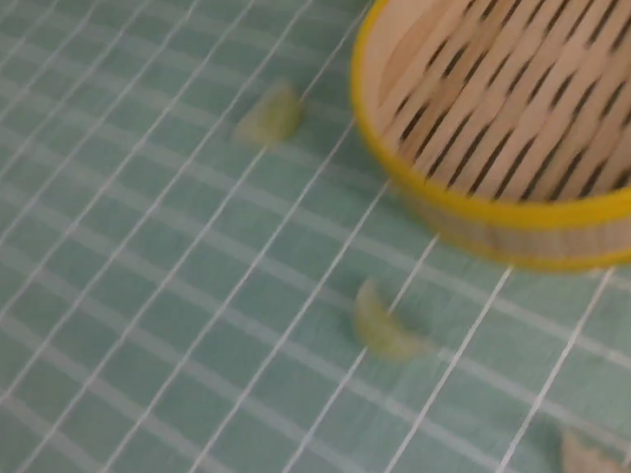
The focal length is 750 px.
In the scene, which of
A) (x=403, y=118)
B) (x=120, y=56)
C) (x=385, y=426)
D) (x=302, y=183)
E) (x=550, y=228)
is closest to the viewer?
(x=550, y=228)

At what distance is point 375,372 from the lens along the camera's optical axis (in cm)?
41.1

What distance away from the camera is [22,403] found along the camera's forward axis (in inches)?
19.74

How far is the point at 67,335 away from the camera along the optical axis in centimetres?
51.4

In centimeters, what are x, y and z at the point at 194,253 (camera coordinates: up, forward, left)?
(-1.1, 50.4, 7.9)

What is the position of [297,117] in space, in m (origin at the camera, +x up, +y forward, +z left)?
(0.083, 0.528, 0.012)

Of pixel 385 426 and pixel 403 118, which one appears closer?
pixel 385 426

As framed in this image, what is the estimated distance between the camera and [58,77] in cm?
66.2

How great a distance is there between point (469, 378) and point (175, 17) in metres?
0.407

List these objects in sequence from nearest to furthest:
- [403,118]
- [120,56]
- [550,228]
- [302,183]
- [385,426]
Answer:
[550,228] → [385,426] → [403,118] → [302,183] → [120,56]

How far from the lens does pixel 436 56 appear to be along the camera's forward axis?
1.510 ft

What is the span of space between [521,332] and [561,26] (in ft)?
0.618

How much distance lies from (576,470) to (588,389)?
0.141 feet

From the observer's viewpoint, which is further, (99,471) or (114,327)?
(114,327)

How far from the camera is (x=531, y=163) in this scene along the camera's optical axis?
1.321 ft

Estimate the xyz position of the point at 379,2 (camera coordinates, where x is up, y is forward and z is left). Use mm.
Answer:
(136, 436, -37)

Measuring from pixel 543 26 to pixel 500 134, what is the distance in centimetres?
8.1

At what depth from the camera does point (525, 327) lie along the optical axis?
0.389 meters

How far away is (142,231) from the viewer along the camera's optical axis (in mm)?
533

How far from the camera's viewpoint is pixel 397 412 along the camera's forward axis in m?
0.395

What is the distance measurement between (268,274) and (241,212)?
5.5 cm

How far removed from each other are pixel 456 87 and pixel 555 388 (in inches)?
7.38

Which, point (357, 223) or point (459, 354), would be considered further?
point (357, 223)
